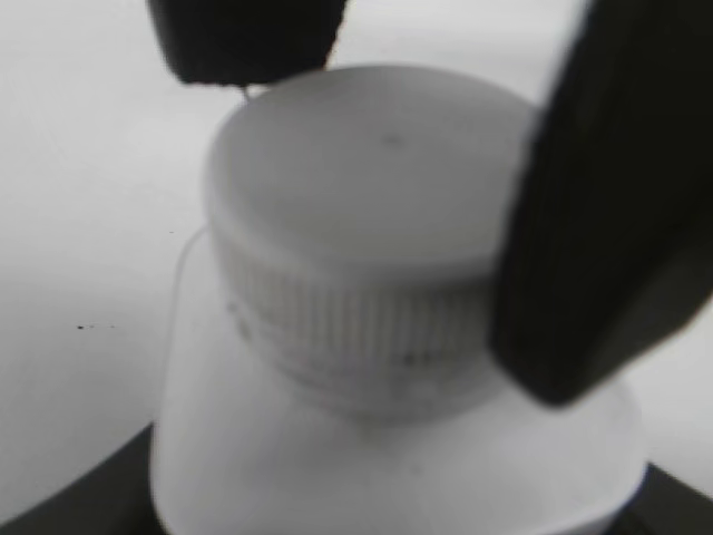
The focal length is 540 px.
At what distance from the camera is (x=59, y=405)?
0.14 metres

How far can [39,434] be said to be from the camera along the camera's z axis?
13.3 centimetres

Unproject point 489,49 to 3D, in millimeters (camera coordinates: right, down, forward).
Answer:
(78, -122, 333)

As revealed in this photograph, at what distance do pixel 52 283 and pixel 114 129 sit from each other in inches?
3.03

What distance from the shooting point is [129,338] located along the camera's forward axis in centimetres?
15.6

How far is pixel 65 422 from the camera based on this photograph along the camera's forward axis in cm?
13.6

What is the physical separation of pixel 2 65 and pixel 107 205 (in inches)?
3.85

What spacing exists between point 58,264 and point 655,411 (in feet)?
0.62

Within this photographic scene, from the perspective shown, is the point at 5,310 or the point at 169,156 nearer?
the point at 5,310

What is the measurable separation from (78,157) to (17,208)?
0.03 meters

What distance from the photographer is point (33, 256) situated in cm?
16.8

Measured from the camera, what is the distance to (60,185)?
190mm

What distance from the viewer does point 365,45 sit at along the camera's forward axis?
0.31 m

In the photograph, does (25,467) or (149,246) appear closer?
(25,467)

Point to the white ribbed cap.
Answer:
(368, 222)

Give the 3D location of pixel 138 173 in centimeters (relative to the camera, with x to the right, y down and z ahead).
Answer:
(-8.1, -2.9, 20.1)

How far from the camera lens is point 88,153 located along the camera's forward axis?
20.3cm
